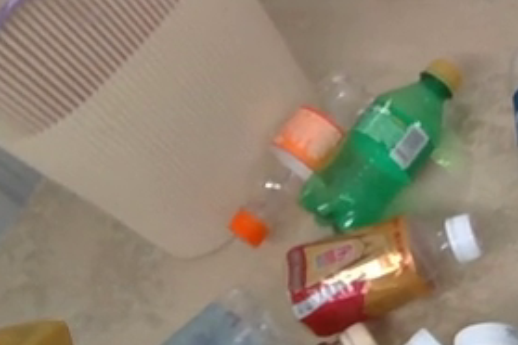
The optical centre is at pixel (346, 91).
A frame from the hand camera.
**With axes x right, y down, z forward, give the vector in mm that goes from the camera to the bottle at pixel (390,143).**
[33, 38, 539]

